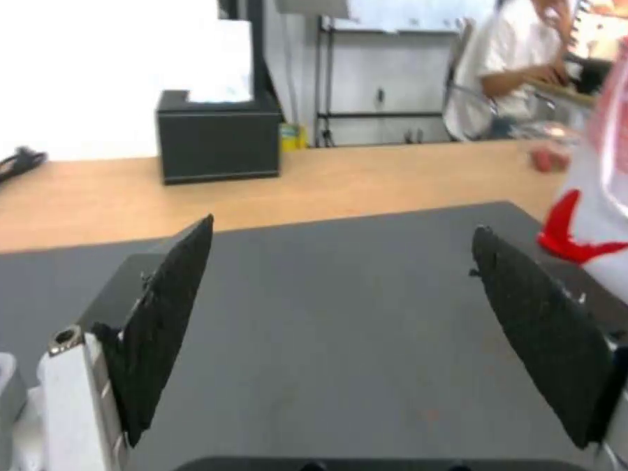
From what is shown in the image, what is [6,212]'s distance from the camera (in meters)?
0.55

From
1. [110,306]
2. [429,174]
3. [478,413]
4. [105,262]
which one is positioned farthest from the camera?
[429,174]

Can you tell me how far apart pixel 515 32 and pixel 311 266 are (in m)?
1.92

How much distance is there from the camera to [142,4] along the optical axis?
56.1 cm

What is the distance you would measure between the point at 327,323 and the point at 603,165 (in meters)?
0.33

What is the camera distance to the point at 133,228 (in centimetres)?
52.6

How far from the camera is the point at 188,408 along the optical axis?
30.5 cm

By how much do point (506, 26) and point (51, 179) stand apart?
2.08 m

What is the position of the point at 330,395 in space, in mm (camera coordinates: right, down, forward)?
(15, 113, 320)

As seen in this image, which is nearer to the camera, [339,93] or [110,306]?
[110,306]

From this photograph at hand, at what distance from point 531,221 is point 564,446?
35.7 centimetres

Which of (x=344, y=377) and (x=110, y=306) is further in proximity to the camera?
(x=344, y=377)

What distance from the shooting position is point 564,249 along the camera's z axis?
18.29 inches

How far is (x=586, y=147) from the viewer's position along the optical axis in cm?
42.1

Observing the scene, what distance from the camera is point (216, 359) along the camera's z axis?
13.71 inches

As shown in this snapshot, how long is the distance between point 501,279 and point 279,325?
0.30 m

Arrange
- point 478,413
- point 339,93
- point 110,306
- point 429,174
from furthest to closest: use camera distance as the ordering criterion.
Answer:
point 339,93 → point 429,174 → point 478,413 → point 110,306

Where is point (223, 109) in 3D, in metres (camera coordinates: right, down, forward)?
(-0.150, -0.157, 0.571)

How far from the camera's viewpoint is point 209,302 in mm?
411

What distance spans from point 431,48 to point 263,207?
3018 millimetres

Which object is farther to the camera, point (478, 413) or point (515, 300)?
point (478, 413)

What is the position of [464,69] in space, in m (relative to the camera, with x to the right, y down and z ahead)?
(0.907, -0.747, 2.043)

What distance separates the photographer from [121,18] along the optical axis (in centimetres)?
55.9
